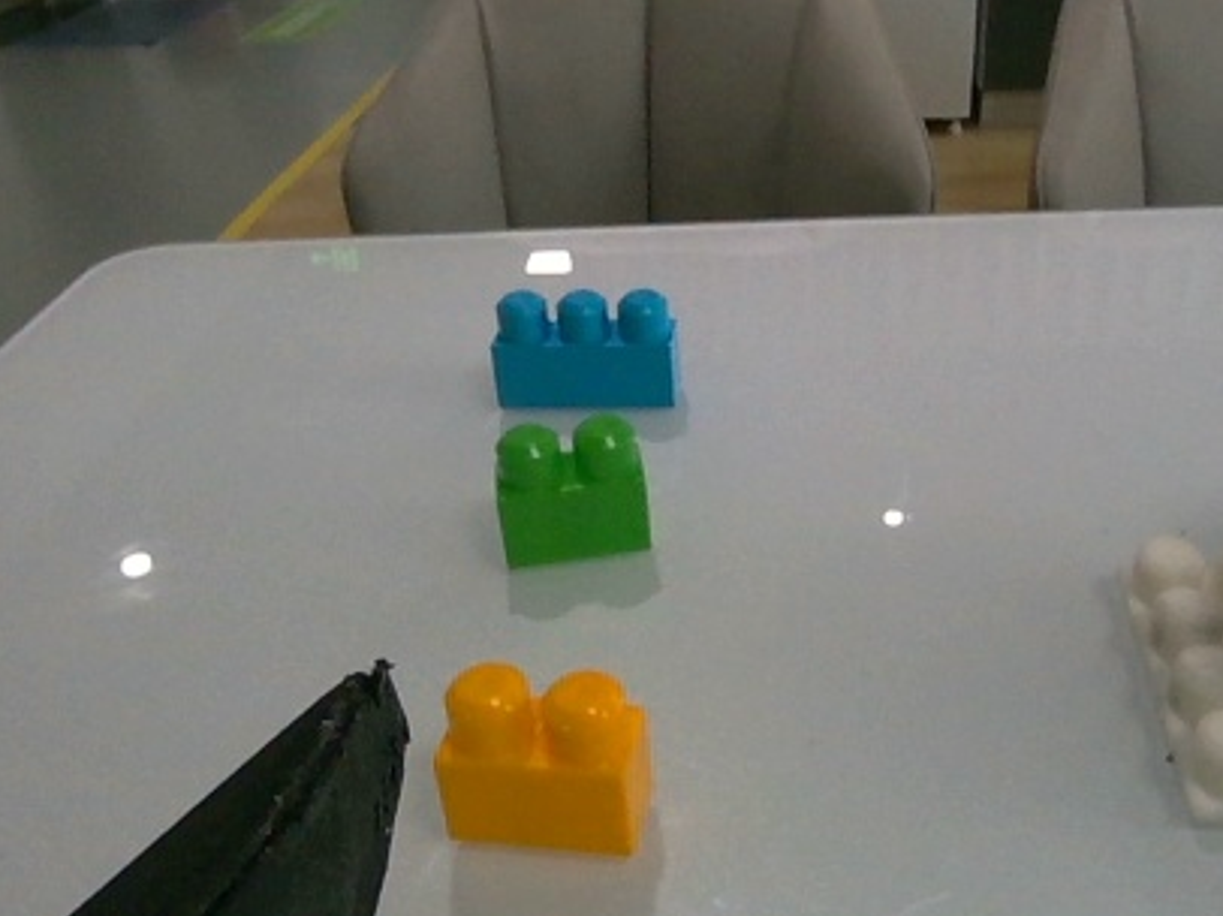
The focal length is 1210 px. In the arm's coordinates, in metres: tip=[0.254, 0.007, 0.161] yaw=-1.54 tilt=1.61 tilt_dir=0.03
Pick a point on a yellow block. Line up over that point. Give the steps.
Yellow block: at (546, 760)
Spot straight below the gripper: below the picture
Gap right in the picture ≈ -0.068 m
Gap up in the picture ≈ 0.204 m
Picture right, in the arm's axes = (cos(yaw), sin(yaw)) = (cos(-1.54), sin(-1.54)) = (0.031, -1.000)
Picture up, in the arm's axes = (-sin(yaw), cos(yaw)) = (1.000, 0.031)
Move = gap right · picture right + gap up · picture up = -0.068 · (0.031, -1.000) + 0.204 · (1.000, 0.031) = (0.202, 0.074) m
Target = tip + move = (0.254, 0.007) + (0.202, 0.074) = (0.456, 0.081) m
Distance to move = √(0.202² + 0.074²) = 0.215 m
Already lined up (within 0.02 m)? 0.215 ≥ 0.02, so no
